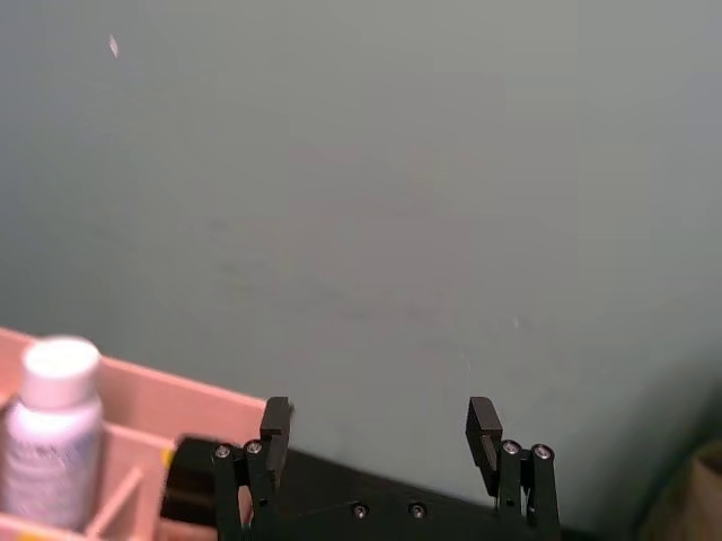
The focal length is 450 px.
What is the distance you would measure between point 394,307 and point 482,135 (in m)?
0.18

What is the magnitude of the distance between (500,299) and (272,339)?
0.24m

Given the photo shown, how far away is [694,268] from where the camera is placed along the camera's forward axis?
42.2 cm

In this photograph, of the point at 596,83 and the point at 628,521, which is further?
the point at 628,521

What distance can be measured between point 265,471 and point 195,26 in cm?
41.0

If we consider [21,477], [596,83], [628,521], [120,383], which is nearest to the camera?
[21,477]

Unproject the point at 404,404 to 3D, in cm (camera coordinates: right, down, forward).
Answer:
(5.0, 14.5, 48.3)

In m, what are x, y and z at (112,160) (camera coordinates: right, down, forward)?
(-0.244, -0.110, 0.438)

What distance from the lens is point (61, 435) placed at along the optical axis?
8.97 inches

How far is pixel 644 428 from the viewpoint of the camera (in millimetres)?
470

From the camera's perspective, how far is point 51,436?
0.739 ft

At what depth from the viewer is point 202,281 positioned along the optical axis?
1.521ft

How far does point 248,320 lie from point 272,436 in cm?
33.9

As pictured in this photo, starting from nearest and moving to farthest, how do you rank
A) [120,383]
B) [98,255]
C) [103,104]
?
[120,383] < [103,104] < [98,255]

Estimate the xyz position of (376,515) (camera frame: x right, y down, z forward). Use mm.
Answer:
(4, 58, 104)

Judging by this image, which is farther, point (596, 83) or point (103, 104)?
point (103, 104)

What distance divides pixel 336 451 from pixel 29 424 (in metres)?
0.34

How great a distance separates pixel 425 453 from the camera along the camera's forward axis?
49.7 centimetres

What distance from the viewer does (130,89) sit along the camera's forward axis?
0.42 meters

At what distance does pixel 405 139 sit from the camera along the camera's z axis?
41.2cm

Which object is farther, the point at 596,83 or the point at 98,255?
the point at 98,255

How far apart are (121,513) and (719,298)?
53.4 cm

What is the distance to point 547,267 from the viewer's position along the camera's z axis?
1.420 feet
